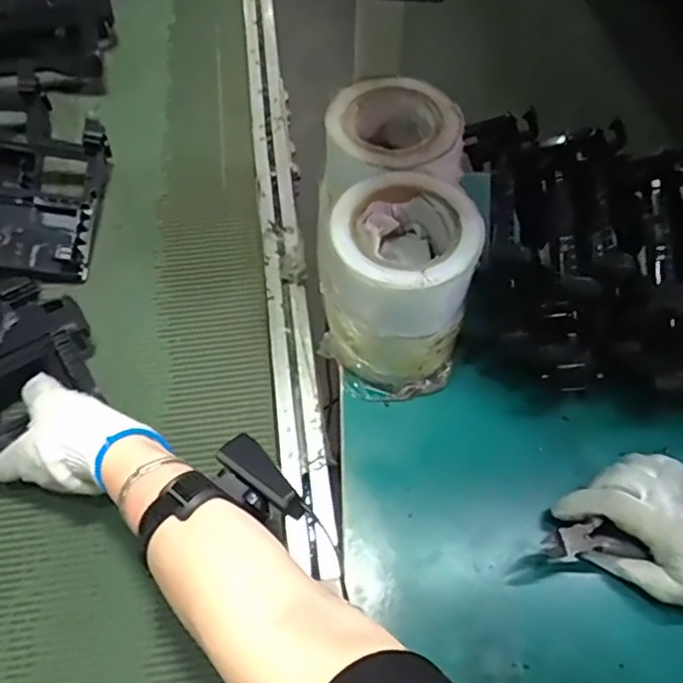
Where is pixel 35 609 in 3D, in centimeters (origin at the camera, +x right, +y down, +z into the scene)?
(-24.5, 21.5, 51.1)

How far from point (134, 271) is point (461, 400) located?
352mm

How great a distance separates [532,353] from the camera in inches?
21.31

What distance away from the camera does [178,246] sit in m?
0.669

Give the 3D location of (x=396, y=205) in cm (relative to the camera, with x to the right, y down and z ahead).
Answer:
(4.5, -11.0, 51.7)

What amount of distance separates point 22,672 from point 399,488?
325 millimetres

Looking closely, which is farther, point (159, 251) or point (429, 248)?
point (159, 251)

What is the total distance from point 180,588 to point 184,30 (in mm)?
737

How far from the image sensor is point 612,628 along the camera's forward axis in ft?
1.612

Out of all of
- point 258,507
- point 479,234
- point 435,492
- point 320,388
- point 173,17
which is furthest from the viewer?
point 173,17

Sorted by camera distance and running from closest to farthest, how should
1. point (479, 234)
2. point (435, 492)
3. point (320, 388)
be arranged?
point (479, 234) → point (435, 492) → point (320, 388)

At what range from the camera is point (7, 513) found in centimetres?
54.4

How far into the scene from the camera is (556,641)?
1.586 feet

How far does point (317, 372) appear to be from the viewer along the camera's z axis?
611 millimetres

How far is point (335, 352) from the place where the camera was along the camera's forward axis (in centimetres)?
58.1

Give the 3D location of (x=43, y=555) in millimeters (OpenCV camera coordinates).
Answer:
(-248, 177, 530)

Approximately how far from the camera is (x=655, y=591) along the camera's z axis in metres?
0.480

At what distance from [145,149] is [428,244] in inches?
15.23

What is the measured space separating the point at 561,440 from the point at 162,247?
0.437 meters

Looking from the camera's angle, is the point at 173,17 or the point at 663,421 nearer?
the point at 663,421

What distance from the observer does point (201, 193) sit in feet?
2.301

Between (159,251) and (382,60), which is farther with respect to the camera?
(159,251)

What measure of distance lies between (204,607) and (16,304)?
0.360 meters
